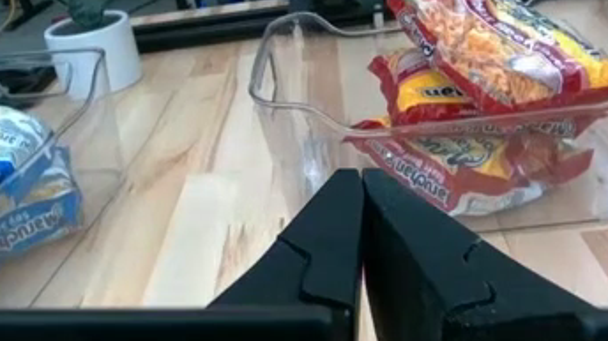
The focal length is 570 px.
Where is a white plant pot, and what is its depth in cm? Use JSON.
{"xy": [112, 37], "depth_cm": 66.5}
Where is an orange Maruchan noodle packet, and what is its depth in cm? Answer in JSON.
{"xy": [478, 175], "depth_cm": 35.3}
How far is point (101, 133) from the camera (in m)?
0.468
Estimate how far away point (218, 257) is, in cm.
37.9
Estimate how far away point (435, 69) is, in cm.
38.3
